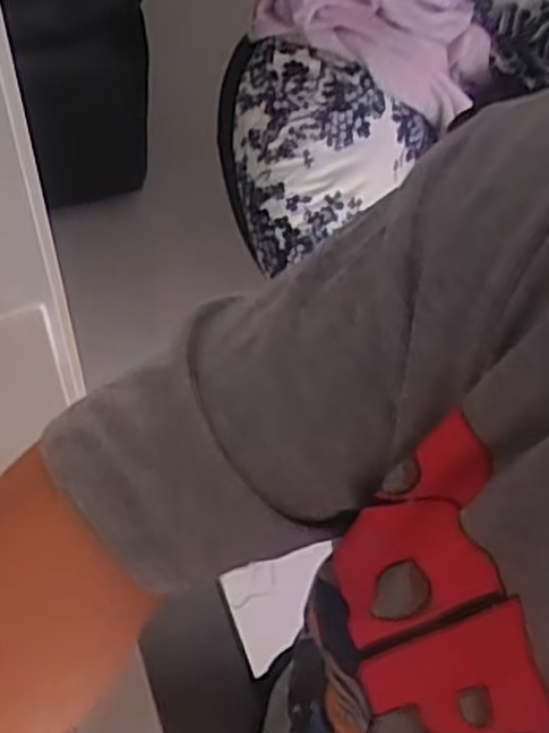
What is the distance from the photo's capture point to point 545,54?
144.8cm

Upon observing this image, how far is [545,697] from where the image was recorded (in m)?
0.26

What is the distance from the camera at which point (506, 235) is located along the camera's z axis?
262 mm

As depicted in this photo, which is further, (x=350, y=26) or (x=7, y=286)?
(x=350, y=26)

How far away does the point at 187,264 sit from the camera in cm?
155.0

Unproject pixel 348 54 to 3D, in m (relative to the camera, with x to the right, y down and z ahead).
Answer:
(0.103, -0.443, 1.342)

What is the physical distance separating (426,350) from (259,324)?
70 millimetres

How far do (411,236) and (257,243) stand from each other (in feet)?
3.37

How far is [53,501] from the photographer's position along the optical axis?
0.32 metres

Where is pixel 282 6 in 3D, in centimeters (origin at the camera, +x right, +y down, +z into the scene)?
(0.8, -52.2, 136.8)

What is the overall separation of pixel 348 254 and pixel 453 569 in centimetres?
11.0

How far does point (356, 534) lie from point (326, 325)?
0.08m

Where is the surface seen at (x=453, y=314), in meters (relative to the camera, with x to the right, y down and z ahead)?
(0.052, -0.015, 0.266)

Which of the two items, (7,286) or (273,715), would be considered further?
(7,286)

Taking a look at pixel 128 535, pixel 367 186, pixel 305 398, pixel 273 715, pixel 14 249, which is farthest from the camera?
pixel 367 186

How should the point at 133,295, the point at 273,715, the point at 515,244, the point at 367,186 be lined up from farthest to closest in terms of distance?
the point at 133,295
the point at 367,186
the point at 273,715
the point at 515,244

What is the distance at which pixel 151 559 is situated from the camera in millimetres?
328

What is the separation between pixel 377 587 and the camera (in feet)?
1.00

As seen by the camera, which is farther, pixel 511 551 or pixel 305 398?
pixel 305 398

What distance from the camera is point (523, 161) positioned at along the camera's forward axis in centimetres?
26.8

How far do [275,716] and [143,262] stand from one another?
111.5 cm

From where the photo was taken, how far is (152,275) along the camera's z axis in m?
1.52
